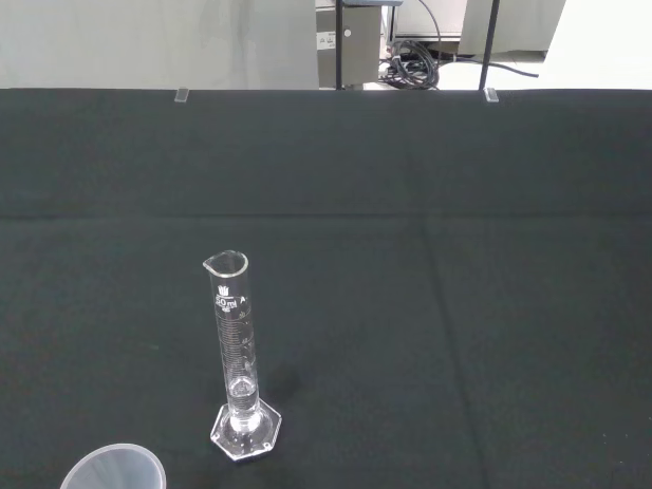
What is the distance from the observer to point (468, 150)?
0.930m

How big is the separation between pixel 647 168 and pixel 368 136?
1.283 feet

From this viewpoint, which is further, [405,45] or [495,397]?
[405,45]

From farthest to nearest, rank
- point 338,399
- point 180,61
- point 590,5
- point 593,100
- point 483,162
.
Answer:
1. point 180,61
2. point 590,5
3. point 593,100
4. point 483,162
5. point 338,399

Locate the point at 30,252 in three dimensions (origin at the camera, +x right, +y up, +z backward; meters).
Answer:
(-0.337, -0.010, -0.745)

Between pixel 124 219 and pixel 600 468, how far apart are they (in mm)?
581

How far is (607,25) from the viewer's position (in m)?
1.710

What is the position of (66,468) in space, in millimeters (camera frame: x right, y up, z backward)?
(-216, -187, -544)

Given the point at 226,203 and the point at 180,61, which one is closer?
the point at 226,203

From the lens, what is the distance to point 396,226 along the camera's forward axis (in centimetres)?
79.4

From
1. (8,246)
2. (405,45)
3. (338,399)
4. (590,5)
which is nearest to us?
(338,399)

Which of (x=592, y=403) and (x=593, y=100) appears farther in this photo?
(x=593, y=100)

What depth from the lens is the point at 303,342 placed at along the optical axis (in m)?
0.649

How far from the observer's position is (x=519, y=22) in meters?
2.666

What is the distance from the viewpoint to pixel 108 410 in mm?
586

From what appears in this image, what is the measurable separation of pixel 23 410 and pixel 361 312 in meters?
0.333

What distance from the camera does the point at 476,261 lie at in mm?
748

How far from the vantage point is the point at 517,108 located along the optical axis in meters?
1.027

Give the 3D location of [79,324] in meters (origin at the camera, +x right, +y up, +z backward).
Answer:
(-0.250, -0.082, -0.664)

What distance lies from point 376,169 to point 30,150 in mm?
481

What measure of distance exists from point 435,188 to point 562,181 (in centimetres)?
17.5

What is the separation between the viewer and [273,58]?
6.675 ft

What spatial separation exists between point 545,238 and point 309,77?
1464 mm
